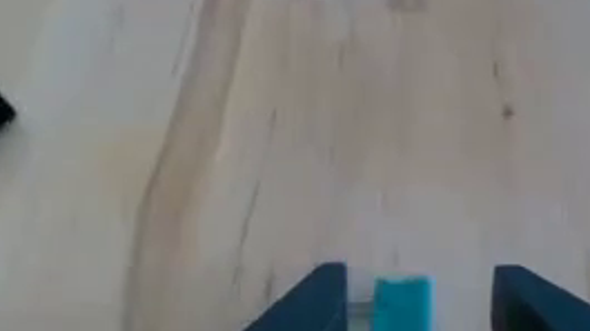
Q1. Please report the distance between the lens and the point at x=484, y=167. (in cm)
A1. 13.7 cm

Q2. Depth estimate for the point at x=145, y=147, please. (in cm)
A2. 14.3 cm

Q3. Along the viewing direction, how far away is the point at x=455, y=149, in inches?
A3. 5.5 in

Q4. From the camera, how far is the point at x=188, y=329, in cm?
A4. 12.1 cm

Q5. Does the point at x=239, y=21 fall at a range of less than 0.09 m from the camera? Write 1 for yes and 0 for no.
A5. 0

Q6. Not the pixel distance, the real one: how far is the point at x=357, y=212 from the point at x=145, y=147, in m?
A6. 0.043 m

